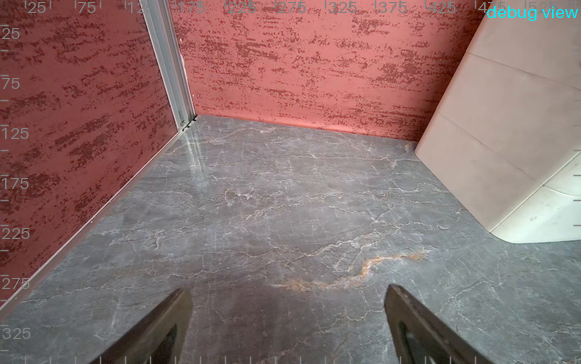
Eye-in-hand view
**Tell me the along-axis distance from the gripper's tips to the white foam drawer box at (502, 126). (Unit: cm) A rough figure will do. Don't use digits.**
Eighteen centimetres.

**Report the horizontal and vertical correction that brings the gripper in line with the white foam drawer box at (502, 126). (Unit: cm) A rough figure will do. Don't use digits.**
Right twenty-five centimetres, then up three centimetres.

